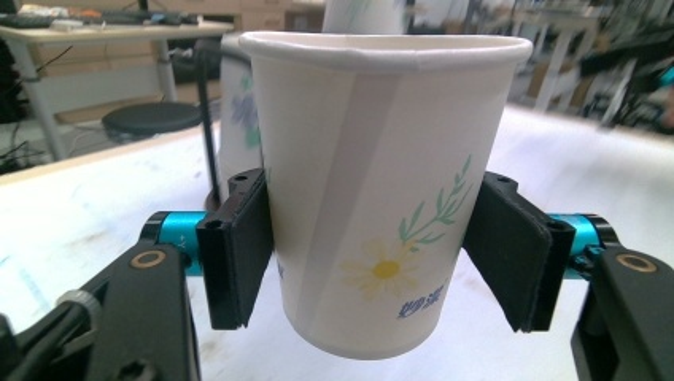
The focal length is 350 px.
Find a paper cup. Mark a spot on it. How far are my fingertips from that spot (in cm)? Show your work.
Where the fingertips would meet: pixel (366, 213), depth ≈ 11.4 cm
Paper cup: pixel (380, 105), depth ≈ 6.2 cm
Forward = object depth - fingertip depth = 6.2 - 11.4 = -5.2 cm
Right of the fingertips ≈ -0.2 cm
Down from the fingertips ≈ -2.3 cm
Straight-line distance = √(forward² + right² + down²) = √((-5.2)² + (-0.2)² + (-2.3)²) = 5.7 cm
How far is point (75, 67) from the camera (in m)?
1.478
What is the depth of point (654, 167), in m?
0.420
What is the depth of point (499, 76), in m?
0.067
